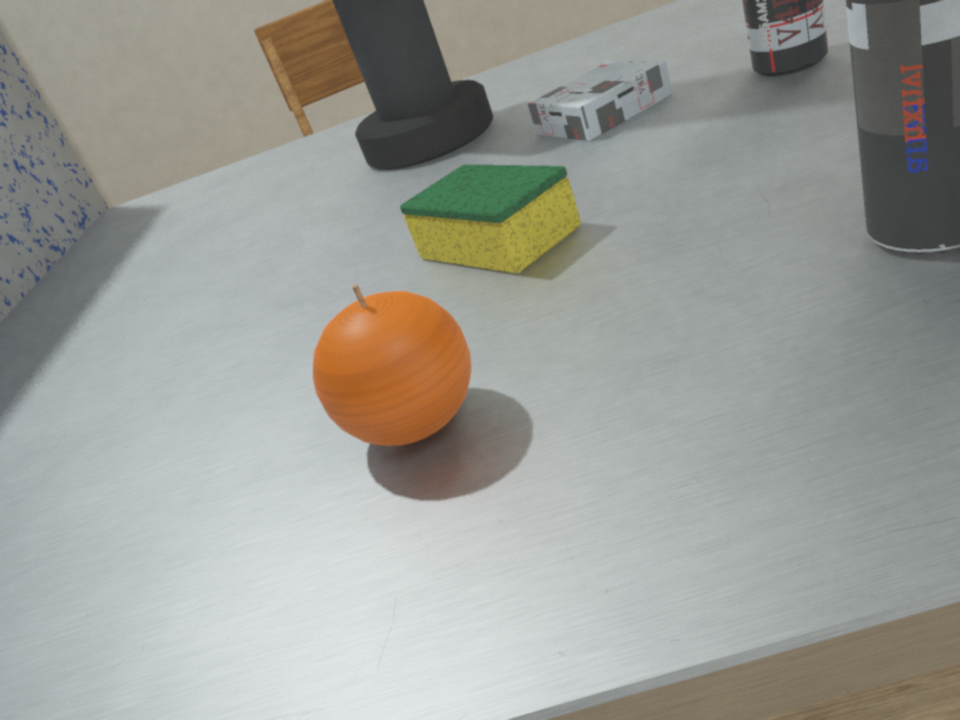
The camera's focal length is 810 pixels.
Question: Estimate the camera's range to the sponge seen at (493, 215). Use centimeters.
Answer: 44.1 centimetres.

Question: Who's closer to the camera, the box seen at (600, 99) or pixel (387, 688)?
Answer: Going with pixel (387, 688).

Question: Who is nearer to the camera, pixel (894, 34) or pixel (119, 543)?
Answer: It looks like pixel (894, 34) is nearer.

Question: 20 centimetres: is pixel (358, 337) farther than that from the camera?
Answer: Yep.

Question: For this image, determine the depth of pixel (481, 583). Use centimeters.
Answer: It's roughly 27.2 centimetres from the lens.

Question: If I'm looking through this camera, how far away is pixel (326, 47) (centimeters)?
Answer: Roughly 212.6 centimetres from the viewpoint.

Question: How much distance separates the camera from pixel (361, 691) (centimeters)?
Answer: Estimated at 25.1 centimetres.

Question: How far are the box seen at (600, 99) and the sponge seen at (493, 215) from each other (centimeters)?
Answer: That's roughly 21.3 centimetres.

